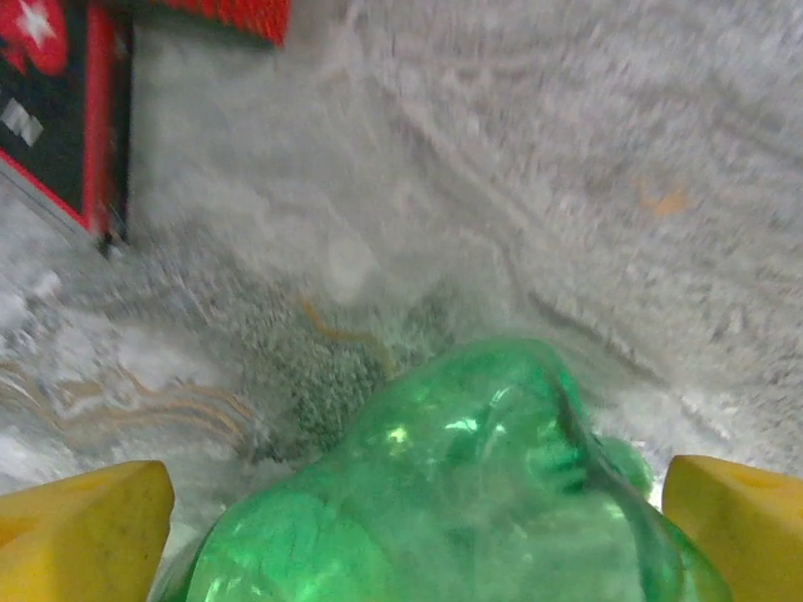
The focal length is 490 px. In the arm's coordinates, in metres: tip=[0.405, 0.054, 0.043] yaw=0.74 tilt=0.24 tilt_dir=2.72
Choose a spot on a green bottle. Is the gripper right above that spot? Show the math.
Green bottle: at (477, 503)
Going straight down, the gripper lands at: (421, 443)
Gap right in the picture ≈ 0.012 m
Gap up in the picture ≈ -0.010 m
Picture right, in the arm's axes = (cos(yaw), sin(yaw)) = (cos(0.74), sin(0.74)) = (0.738, 0.674)
Picture up, in the arm's axes = (-sin(yaw), cos(yaw)) = (-0.674, 0.738)
Move = gap right * picture right + gap up * picture up = 0.012 * (0.738, 0.674) + (-0.010) * (-0.674, 0.738) = (0.016, 0.001) m
New position = tip + move = (0.405, 0.054) + (0.016, 0.001) = (0.421, 0.055) m
Length of the move = sqrt(0.016^2 + 0.001^2) = 0.016 m
Lined up (within 0.02 m)? 0.016 < 0.02, so yes
